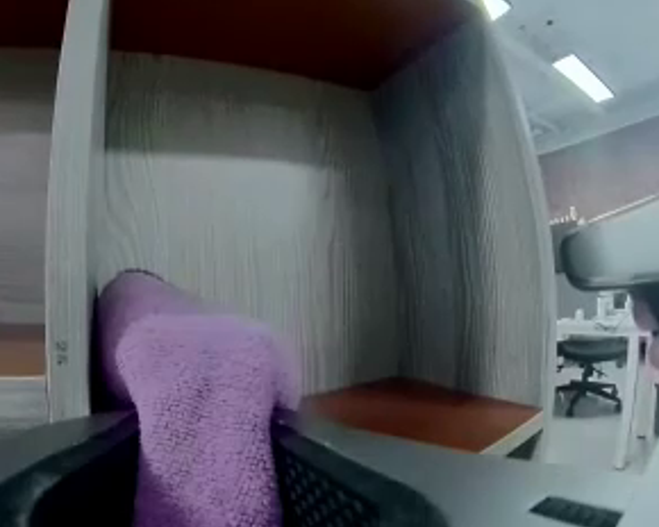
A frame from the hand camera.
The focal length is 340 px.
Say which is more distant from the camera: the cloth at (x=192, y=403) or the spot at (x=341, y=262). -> spot at (x=341, y=262)
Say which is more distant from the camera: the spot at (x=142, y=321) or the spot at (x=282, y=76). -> spot at (x=282, y=76)
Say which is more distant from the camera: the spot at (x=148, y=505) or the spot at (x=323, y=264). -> spot at (x=323, y=264)
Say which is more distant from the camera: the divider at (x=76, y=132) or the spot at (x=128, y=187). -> spot at (x=128, y=187)
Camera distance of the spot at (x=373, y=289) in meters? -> 0.309
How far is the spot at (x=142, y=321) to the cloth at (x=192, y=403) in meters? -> 0.033
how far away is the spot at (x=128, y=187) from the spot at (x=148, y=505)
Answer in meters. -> 0.191
